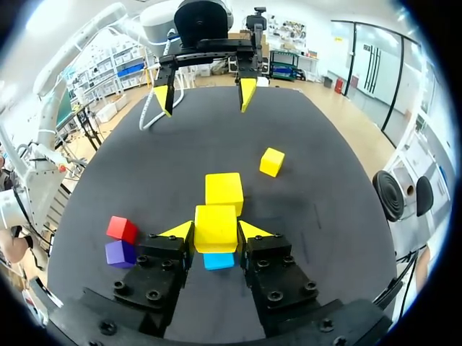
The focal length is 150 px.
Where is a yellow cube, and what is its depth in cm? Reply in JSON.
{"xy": [224, 187], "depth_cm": 12.6}
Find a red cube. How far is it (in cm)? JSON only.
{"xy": [120, 228], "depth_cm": 15.5}
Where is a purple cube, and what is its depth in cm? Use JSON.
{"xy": [120, 256], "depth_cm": 13.0}
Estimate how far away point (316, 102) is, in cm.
225.1
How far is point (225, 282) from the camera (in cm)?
13.9
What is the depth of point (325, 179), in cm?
22.6
